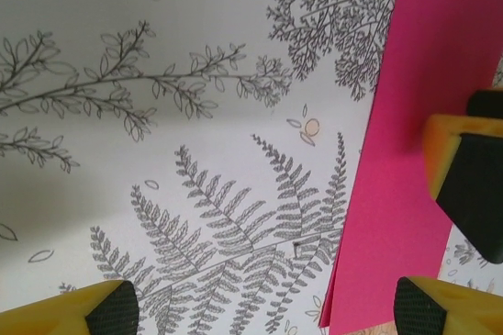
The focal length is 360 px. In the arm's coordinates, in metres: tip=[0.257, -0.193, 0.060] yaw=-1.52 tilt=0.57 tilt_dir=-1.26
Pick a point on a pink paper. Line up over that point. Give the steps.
Pink paper: pixel (452, 19)
Going straight down, the gripper lands at: (195, 223)
Error right in the picture ≈ 0.139 m
Error up in the picture ≈ 0.073 m
Picture right, in the arm's axes = (cos(yaw), sin(yaw)) = (cos(-1.52), sin(-1.52)) = (0.051, -0.999)
Picture up, in the arm's axes = (-sin(yaw), cos(yaw)) = (0.999, 0.051)
Move = error right × picture right + error up × picture up = 0.139 × (0.051, -0.999) + 0.073 × (0.999, 0.051) = (0.080, -0.135) m
New position = tip + move = (0.257, -0.193) + (0.080, -0.135) = (0.337, -0.328) m
Distance to move = √(0.080² + (-0.135)²) = 0.157 m
Lined up before moving (within 0.02 m)? 0.157 ≥ 0.02, so no
